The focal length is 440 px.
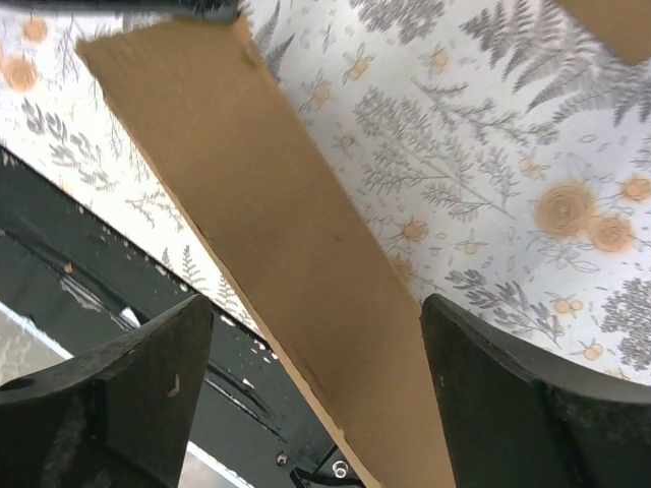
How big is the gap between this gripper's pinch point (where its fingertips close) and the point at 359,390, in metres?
0.040

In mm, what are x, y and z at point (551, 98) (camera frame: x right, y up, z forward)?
(173, 112, 338)

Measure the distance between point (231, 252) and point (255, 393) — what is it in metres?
0.274

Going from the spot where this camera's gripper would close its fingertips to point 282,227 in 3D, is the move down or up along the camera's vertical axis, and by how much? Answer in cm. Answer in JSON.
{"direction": "up", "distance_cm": 2.6}

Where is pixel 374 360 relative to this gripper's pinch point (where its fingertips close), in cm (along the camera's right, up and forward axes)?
(2.2, -2.4, 1.9)

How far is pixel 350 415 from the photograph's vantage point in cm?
15.7

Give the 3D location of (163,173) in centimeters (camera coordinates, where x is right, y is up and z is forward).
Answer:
(-5.5, 2.4, 14.7)

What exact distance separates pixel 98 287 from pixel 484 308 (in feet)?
1.103

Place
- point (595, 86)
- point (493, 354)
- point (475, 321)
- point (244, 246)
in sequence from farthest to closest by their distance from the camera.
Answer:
point (595, 86) → point (244, 246) → point (475, 321) → point (493, 354)

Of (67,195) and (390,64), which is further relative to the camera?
(67,195)

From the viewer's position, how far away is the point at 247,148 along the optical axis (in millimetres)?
164

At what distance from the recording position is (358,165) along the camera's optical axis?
1.170ft

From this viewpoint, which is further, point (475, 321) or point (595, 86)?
point (595, 86)

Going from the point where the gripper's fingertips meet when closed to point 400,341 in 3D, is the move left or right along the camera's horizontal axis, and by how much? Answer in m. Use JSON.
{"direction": "right", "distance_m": 0.033}

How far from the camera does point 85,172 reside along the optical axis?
1.234ft

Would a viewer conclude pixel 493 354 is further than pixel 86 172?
No

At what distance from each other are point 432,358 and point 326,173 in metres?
0.083

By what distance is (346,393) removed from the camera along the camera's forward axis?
159mm

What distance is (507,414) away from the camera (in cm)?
8.3

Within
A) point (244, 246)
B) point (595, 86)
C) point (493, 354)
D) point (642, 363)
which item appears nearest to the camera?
point (493, 354)

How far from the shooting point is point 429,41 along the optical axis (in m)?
0.339

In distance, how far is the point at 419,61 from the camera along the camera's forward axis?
0.342 meters

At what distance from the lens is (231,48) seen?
0.172 meters

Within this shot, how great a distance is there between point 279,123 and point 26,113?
0.319m

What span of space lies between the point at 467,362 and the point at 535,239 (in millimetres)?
285

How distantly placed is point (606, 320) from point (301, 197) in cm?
31.3

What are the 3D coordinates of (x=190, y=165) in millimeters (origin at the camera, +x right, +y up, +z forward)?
(-47, 27, 153)
